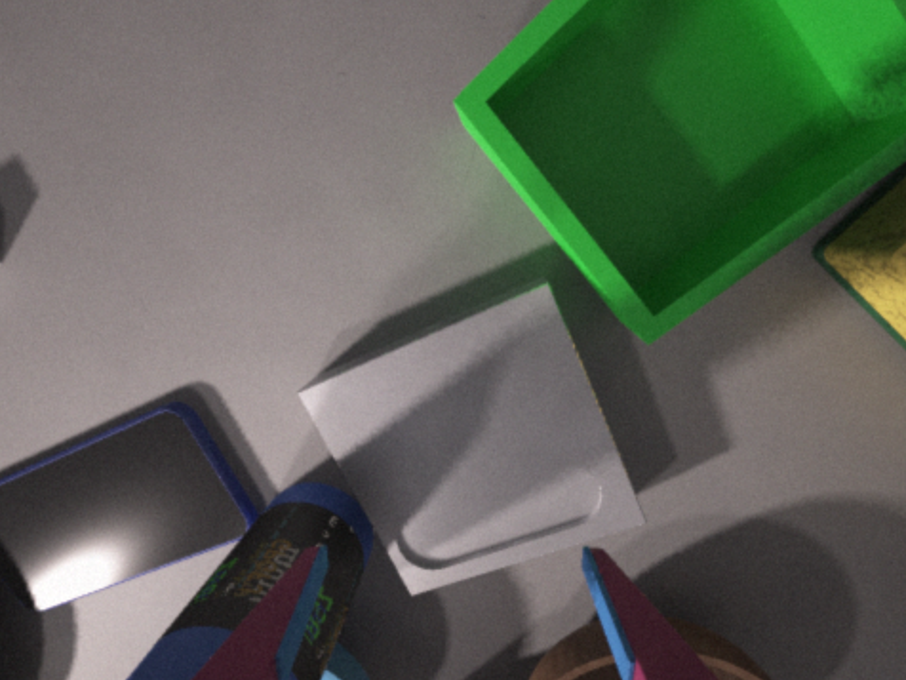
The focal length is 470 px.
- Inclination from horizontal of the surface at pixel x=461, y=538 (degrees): 0
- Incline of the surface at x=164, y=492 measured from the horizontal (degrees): 0
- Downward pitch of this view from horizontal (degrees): 75
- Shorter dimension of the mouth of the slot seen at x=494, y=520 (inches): 1.1
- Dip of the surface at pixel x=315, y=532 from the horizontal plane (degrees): 90
